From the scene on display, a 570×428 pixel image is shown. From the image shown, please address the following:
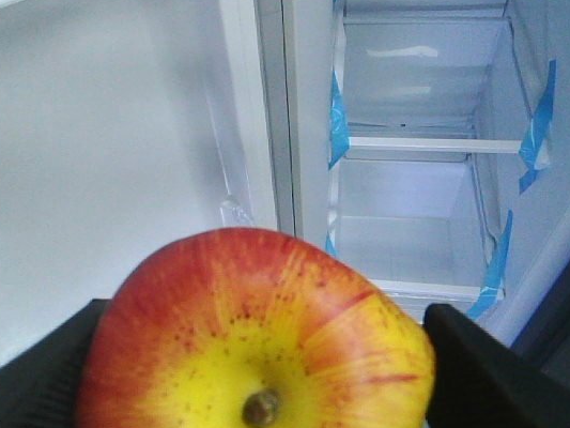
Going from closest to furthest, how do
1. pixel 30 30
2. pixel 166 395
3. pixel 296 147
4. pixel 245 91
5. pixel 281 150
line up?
pixel 166 395 < pixel 30 30 < pixel 245 91 < pixel 281 150 < pixel 296 147

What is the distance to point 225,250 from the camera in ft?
0.318

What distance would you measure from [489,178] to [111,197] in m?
0.786

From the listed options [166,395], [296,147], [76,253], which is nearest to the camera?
[166,395]

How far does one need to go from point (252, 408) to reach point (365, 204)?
118.0 centimetres

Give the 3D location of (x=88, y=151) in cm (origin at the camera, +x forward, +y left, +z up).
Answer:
(38.8, 14.6, 4.6)

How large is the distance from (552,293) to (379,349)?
2.586ft

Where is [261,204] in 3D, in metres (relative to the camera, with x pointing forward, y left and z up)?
(0.505, 0.023, 0.009)

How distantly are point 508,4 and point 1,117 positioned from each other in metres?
0.878

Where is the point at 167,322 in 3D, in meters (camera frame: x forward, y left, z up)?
(0.091, 0.020, -0.019)

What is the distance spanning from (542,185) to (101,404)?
30.59 inches

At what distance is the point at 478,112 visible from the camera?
1.102 m

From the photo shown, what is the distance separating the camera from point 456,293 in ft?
2.974

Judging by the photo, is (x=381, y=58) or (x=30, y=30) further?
(x=381, y=58)

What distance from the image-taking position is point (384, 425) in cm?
8.7

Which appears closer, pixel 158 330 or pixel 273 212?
pixel 158 330

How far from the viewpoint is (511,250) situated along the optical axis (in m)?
0.880

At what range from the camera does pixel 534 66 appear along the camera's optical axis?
0.799 m

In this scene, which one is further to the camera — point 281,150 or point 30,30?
point 281,150

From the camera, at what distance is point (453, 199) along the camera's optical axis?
46.63 inches

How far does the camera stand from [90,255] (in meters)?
0.462

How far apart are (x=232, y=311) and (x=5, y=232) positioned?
0.361 m

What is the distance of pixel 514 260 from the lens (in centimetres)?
86.1
